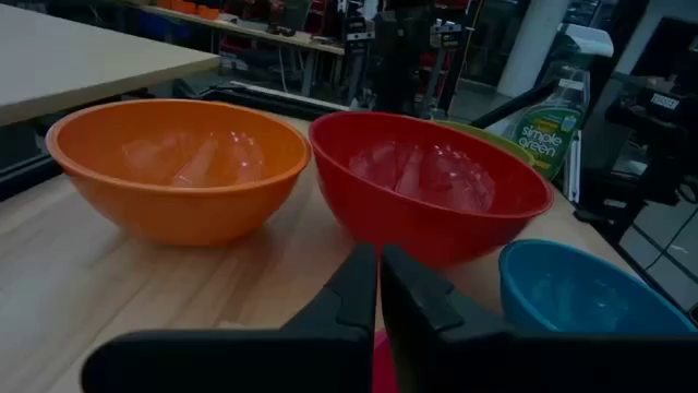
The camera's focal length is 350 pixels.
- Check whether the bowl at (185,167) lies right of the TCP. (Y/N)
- N
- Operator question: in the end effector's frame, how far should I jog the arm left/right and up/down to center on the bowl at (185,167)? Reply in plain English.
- The in-plane displacement from the gripper axis to the bowl at (185,167) amounts to 0.192 m left and 0.043 m down.
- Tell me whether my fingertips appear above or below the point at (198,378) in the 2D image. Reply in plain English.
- In the 2D image, the fingertips are above the point at (198,378).
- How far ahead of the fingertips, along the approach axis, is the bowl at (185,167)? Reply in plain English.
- The gripper's remaining advance to be level with the bowl at (185,167) is 0.276 m.
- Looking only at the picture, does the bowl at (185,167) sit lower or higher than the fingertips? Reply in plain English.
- In the picture, the bowl at (185,167) appears higher than the fingertips.
